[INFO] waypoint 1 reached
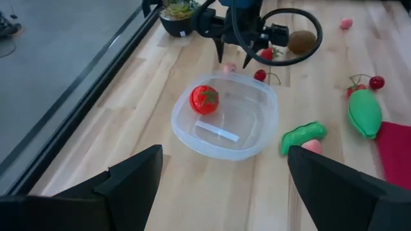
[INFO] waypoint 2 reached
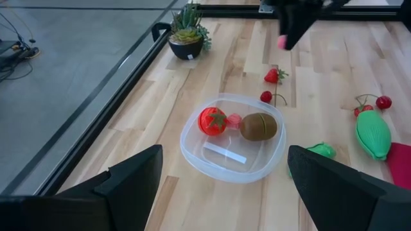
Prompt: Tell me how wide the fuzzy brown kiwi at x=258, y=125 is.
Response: 0.066 m

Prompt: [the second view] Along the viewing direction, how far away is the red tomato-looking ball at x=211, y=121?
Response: 0.381 m

